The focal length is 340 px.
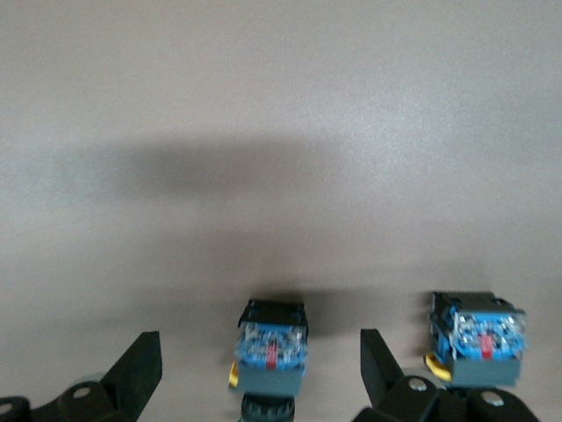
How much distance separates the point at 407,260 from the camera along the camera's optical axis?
0.184 m

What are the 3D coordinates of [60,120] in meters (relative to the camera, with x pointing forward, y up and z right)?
(0.178, 0.048, -0.118)

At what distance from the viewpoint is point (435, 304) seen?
18.1 centimetres

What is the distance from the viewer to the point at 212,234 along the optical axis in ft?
0.608

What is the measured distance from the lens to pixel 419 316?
189 millimetres

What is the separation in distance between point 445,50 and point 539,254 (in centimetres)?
11.9

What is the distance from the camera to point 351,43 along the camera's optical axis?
16.8 centimetres

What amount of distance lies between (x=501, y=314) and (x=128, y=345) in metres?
0.200

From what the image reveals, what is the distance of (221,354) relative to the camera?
197 mm

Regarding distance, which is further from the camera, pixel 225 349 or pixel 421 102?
pixel 225 349

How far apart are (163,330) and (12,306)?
89 mm

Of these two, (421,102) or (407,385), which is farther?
(421,102)

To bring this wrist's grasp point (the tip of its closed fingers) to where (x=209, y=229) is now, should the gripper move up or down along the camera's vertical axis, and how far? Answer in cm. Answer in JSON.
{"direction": "up", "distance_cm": 5.1}

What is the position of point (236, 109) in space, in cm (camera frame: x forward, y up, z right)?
(17.5, 5.3, -2.4)

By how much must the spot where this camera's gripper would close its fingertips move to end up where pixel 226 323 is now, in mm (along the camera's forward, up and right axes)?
(30, -4, -21)

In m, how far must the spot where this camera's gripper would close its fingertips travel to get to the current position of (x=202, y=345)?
0.051

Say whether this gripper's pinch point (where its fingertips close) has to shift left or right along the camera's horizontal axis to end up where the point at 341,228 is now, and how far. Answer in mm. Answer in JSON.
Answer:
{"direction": "right", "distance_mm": 42}

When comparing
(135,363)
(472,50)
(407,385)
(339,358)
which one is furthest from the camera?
(339,358)

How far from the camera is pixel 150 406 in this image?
204mm

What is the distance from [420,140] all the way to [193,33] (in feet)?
0.417

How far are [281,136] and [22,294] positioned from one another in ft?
0.569

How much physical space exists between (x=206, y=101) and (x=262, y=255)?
0.086 metres

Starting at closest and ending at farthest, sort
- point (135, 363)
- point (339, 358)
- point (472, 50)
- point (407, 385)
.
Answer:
point (407, 385) → point (135, 363) → point (472, 50) → point (339, 358)

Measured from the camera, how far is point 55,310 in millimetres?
195

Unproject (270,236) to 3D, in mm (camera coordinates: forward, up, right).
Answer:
(185, -13, -7)

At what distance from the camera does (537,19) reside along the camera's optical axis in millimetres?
164

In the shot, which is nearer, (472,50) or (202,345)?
(472,50)
